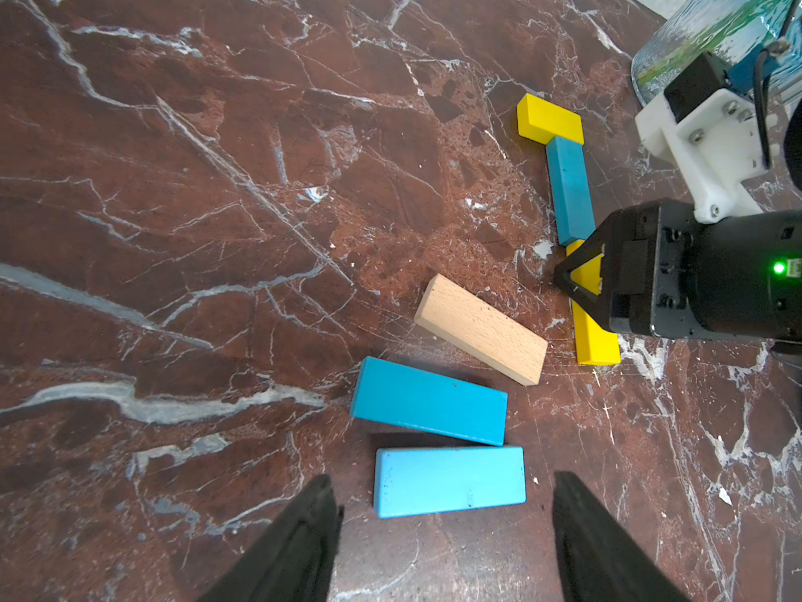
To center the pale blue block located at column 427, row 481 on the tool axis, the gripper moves 0.8 cm to the left and 7.2 cm down.
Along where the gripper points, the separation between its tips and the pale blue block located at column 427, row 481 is 5.6 cm.
